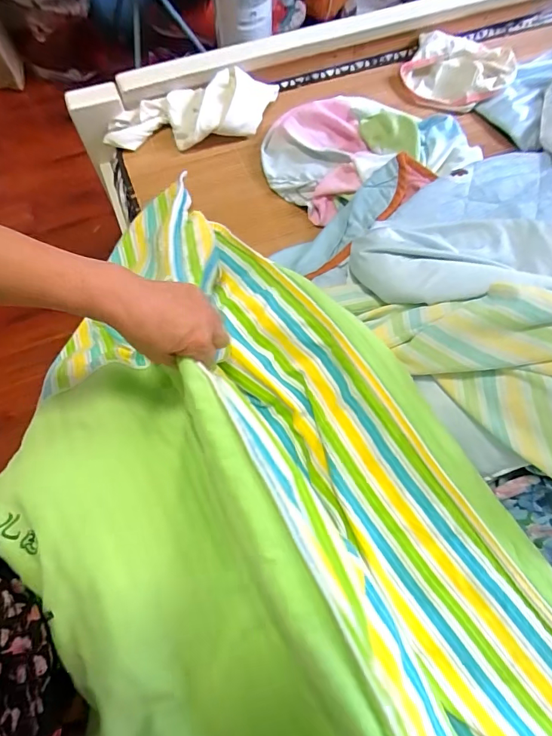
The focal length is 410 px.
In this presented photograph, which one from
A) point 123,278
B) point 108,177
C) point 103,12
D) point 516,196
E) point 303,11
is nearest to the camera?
point 123,278

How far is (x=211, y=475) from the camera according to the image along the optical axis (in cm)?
39.8

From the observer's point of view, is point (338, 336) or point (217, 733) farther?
point (338, 336)

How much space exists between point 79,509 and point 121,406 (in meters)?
0.124

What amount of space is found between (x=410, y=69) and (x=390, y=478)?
83.2cm

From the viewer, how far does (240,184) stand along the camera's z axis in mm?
757

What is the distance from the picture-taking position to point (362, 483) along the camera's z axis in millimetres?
517

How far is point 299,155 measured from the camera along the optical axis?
74.9 cm

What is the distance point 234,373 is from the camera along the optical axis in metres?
0.546

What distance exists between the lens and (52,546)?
390 mm

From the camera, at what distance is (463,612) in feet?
1.488

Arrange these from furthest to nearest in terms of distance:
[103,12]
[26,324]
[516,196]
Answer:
1. [103,12]
2. [26,324]
3. [516,196]

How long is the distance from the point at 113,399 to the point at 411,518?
0.385 meters

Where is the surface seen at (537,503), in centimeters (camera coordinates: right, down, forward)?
(31.9, 16.6, 50.1)

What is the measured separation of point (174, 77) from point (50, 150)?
31.89 inches

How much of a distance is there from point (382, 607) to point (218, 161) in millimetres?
754

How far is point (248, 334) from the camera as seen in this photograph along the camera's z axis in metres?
0.564

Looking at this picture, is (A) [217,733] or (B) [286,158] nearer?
(A) [217,733]

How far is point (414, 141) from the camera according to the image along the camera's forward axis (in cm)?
68.5

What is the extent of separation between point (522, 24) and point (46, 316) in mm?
1307

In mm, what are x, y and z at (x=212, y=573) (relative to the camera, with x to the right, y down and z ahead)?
(-66, 214, 427)

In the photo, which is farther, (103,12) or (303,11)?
(103,12)

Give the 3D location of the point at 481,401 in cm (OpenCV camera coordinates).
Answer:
(24.1, 3.9, 48.2)
